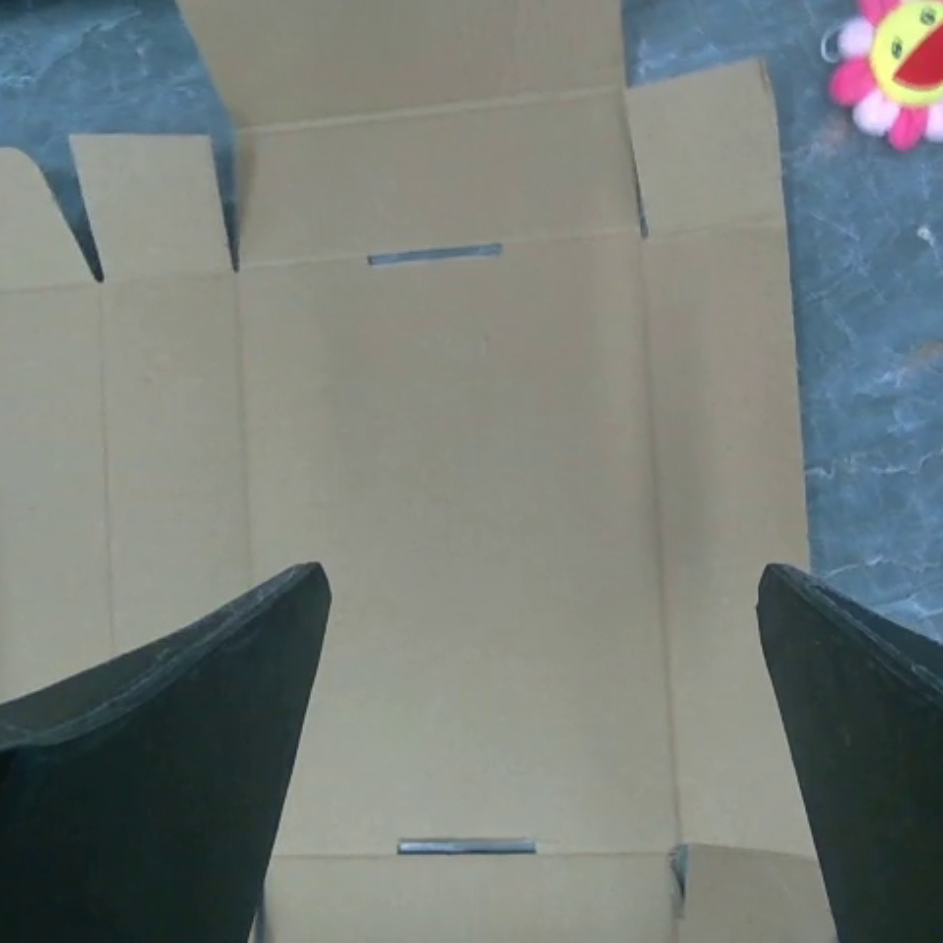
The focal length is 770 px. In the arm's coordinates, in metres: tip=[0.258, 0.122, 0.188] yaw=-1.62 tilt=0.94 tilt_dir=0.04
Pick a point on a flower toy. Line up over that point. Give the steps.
Flower toy: pixel (922, 59)
Where the gripper would land: (597, 549)
Gap right in the picture ≈ 0.132 m
Gap up in the picture ≈ 0.191 m
Picture right, in the arm's axes = (cos(yaw), sin(yaw)) = (cos(-1.62), sin(-1.62)) = (-0.049, -0.999)
Picture up, in the arm's axes = (-sin(yaw), cos(yaw)) = (0.999, -0.049)
Move = gap right · picture right + gap up · picture up = 0.132 · (-0.049, -0.999) + 0.191 · (0.999, -0.049) = (0.184, -0.141) m
Goal = tip + move = (0.258, 0.122) + (0.184, -0.141) = (0.442, -0.019) m
Length of the move = √(0.184² + (-0.141)²) = 0.232 m
Lined up to begin with (within 0.02 m)? 0.232 ≥ 0.02, so no
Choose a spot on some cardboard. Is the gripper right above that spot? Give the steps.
Cardboard: pixel (525, 437)
Where the gripper would land: (597, 549)
Gap right in the picture ≈ -0.029 m
Gap up in the picture ≈ 0.048 m
Picture right, in the arm's axes = (cos(yaw), sin(yaw)) = (cos(-1.62), sin(-1.62)) = (-0.049, -0.999)
Picture up, in the arm's axes = (-sin(yaw), cos(yaw)) = (0.999, -0.049)
Move = gap right · picture right + gap up · picture up = -0.029 · (-0.049, -0.999) + 0.048 · (0.999, -0.049) = (0.049, 0.027) m
Goal = tip + move = (0.258, 0.122) + (0.049, 0.027) = (0.307, 0.149) m
Length of the move = √(0.049² + 0.027²) = 0.056 m
Lined up (within 0.02 m)? 0.056 ≥ 0.02, so no
